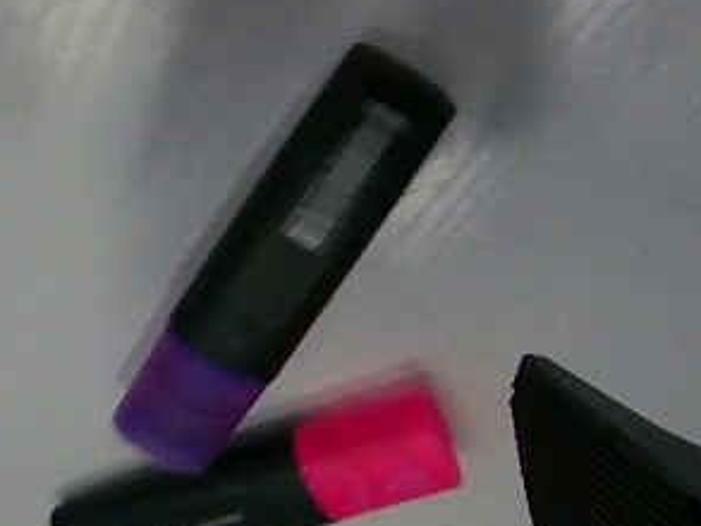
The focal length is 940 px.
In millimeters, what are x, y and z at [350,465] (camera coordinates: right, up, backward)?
(0, -46, -214)

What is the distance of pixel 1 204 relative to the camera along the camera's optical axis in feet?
0.648

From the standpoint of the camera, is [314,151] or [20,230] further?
[20,230]

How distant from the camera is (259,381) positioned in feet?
0.662

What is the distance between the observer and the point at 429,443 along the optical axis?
0.212m

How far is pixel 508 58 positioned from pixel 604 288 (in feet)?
0.184

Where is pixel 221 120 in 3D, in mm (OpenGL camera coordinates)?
(-26, 28, -186)

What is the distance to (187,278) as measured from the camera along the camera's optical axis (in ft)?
0.673

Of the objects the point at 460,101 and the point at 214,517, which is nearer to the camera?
the point at 460,101

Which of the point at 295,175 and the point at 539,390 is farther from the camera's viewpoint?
the point at 295,175

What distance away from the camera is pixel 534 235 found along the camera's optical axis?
0.198m

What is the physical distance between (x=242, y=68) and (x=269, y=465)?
0.093 m

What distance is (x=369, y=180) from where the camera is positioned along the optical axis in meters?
0.179

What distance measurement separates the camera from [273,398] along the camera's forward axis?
22.2 centimetres

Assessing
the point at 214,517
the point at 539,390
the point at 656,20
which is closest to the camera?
the point at 539,390

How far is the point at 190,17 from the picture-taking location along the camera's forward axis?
17.6cm

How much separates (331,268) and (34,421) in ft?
0.305

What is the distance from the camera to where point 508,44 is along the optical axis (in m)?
0.177

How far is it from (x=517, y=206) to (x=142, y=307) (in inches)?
3.36

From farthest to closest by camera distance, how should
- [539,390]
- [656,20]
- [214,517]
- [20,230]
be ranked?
[214,517] → [20,230] → [656,20] → [539,390]

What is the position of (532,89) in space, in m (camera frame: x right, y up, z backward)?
(0.034, 0.033, -0.182)

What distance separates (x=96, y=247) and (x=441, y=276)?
75 mm

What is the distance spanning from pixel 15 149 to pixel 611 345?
0.136 meters
